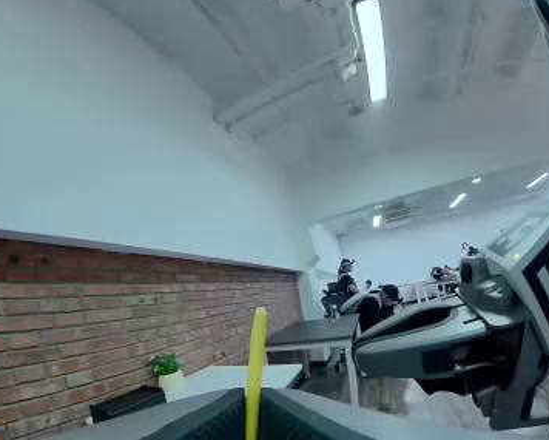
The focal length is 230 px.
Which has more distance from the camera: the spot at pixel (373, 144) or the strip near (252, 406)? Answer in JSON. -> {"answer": "spot at pixel (373, 144)"}
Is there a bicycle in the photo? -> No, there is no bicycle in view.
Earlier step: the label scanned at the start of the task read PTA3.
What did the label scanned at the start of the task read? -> PTA3
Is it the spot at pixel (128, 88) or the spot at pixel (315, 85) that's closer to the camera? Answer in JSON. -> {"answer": "spot at pixel (128, 88)"}
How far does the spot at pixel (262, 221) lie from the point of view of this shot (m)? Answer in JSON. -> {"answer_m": 2.40}
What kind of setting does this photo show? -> An indoor workspace or lab
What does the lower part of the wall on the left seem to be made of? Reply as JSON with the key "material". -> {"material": "brick"}
